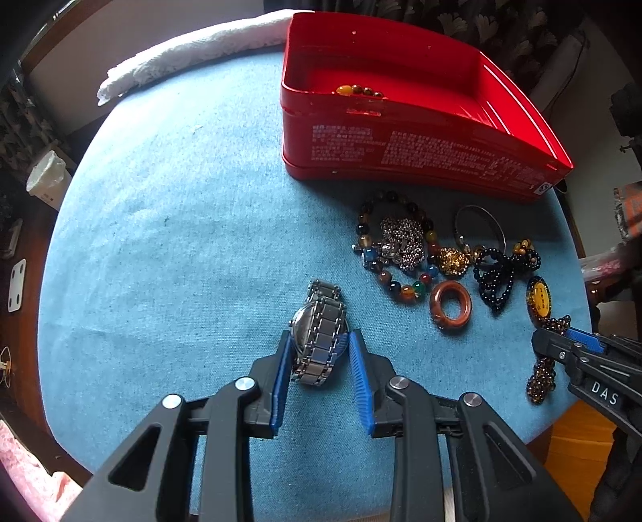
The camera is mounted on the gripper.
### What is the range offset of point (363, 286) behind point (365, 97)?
roughly 1.7 inches

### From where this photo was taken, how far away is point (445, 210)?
roughly 6.2 inches

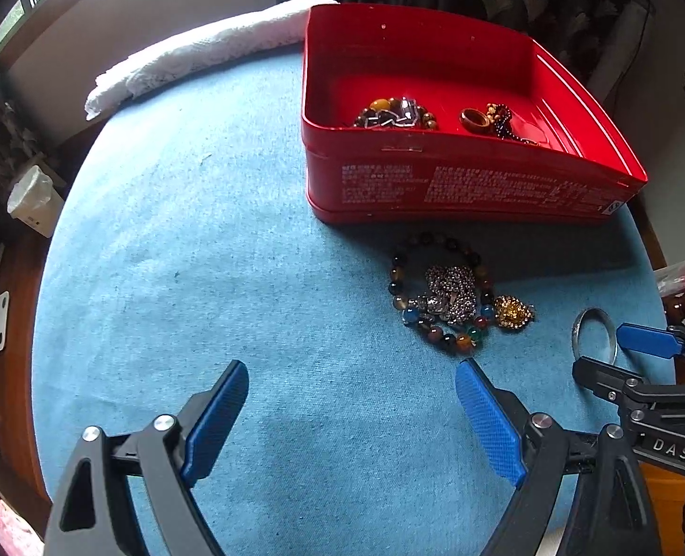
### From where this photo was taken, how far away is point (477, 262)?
roughly 6.0 inches

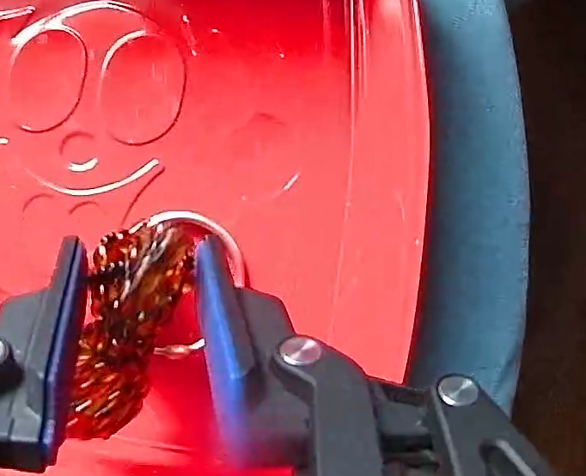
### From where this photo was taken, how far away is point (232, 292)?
roughly 4.1 inches

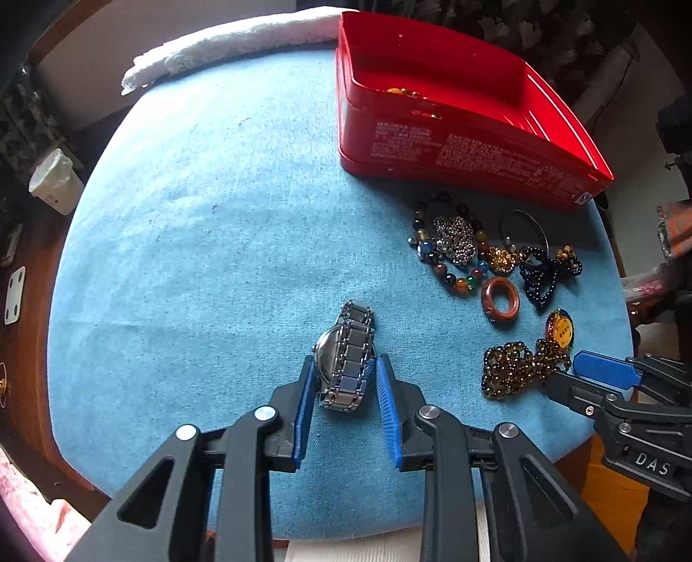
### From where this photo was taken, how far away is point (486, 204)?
roughly 6.8 inches

